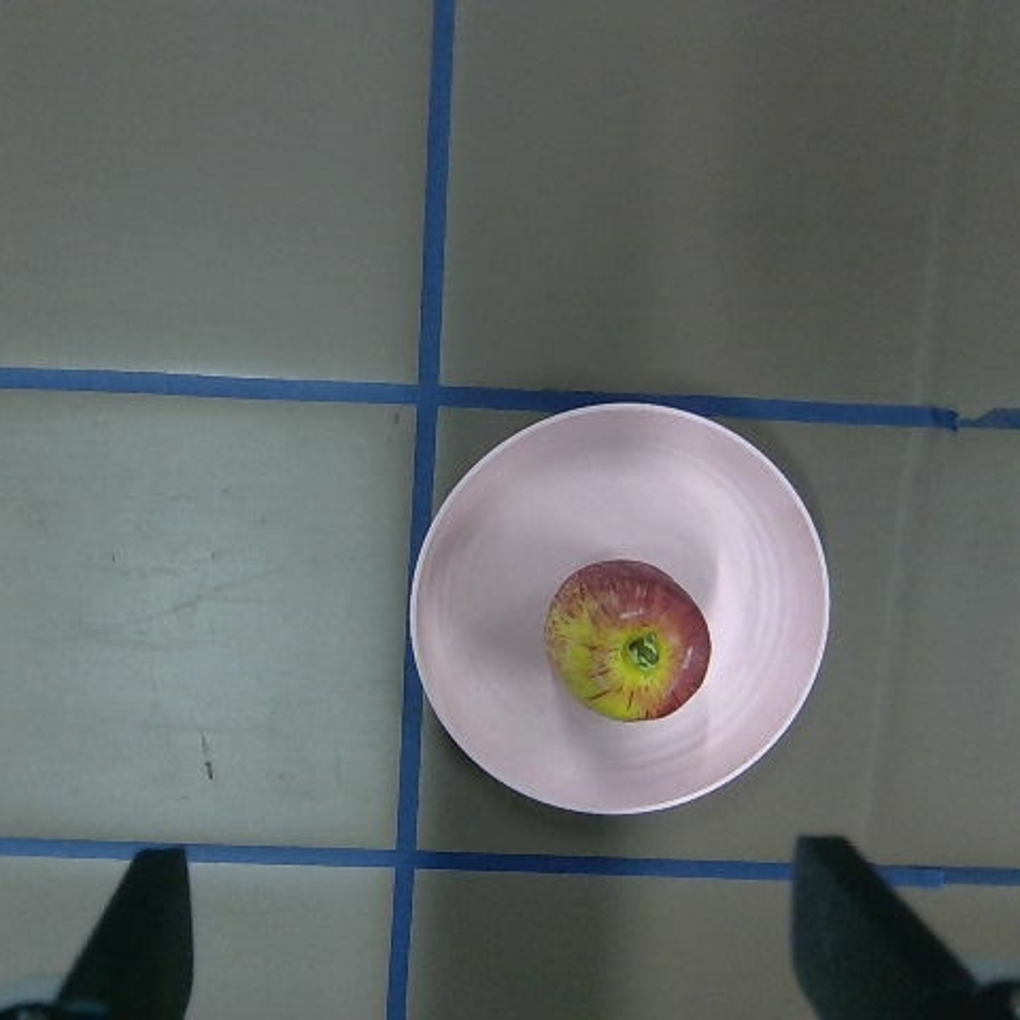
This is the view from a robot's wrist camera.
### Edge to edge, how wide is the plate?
Something like 20.0 cm.

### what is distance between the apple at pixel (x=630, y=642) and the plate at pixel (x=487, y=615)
Roughly 8.9 cm.

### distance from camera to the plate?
The depth is 48.9 cm.

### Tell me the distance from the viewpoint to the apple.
Around 42.0 cm.

